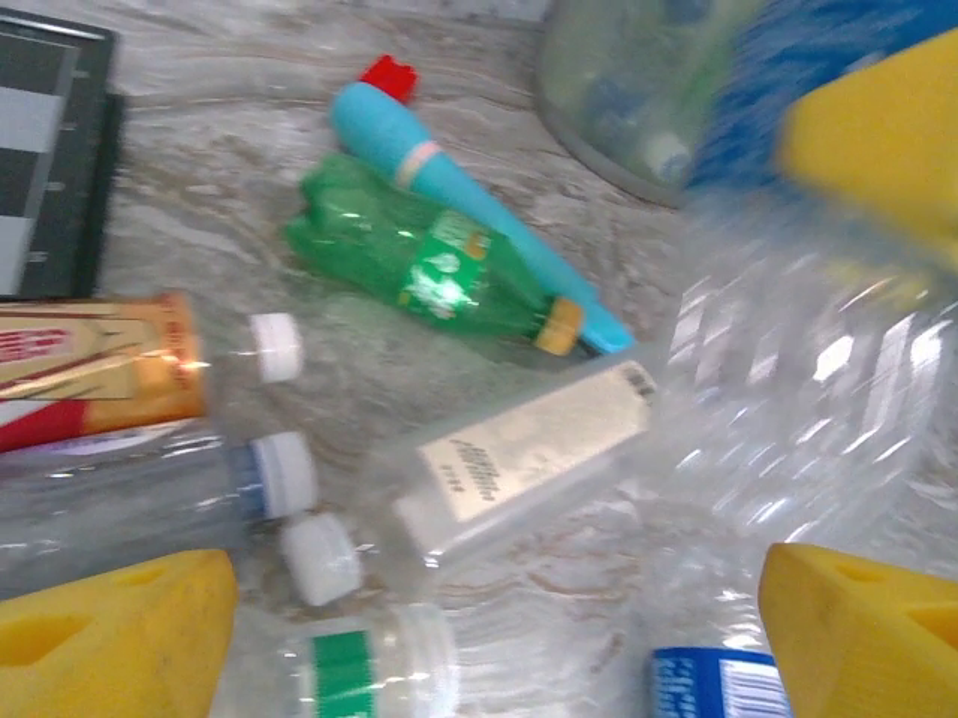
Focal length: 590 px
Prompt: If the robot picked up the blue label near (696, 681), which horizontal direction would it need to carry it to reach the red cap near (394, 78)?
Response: left

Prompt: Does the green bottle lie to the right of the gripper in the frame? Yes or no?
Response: no

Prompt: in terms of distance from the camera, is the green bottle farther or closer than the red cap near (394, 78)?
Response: closer

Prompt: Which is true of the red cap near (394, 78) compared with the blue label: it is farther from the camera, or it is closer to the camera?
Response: farther

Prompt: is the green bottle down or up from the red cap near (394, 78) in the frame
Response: down

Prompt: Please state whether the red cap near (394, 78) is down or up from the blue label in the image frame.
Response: up

